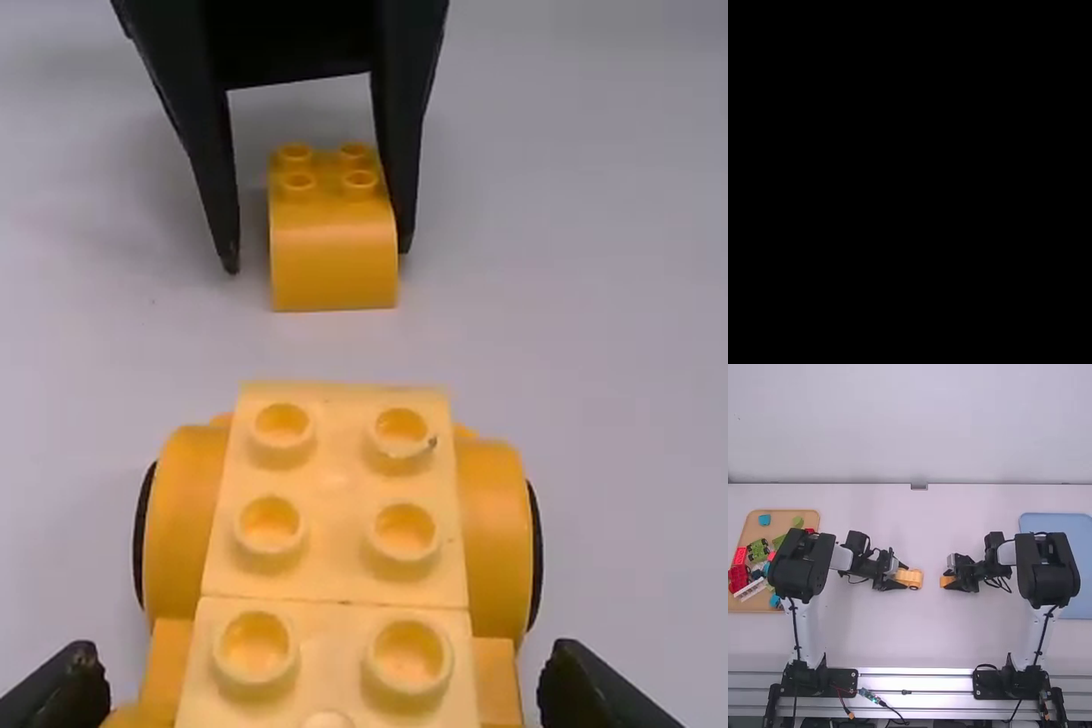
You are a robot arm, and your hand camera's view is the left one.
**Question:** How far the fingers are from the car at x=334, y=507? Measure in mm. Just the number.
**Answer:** 26

